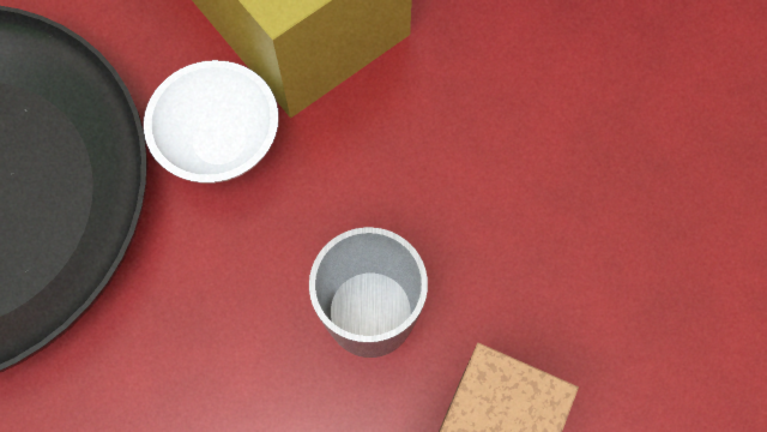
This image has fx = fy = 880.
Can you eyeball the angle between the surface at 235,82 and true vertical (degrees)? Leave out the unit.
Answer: 28
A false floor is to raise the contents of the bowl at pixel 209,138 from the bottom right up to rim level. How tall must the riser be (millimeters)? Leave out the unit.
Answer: 29
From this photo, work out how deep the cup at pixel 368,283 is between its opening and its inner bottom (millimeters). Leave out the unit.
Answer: 63
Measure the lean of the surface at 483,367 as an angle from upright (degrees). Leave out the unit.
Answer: 90
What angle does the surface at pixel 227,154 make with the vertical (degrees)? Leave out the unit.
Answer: 89
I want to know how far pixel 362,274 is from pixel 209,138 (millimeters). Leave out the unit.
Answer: 135
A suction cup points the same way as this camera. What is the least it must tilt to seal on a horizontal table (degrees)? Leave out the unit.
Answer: 20
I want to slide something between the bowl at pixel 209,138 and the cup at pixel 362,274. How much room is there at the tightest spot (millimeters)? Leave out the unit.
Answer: 79
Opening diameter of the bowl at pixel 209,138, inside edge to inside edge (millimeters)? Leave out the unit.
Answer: 73
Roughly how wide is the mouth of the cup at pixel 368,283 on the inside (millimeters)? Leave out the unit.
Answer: 56
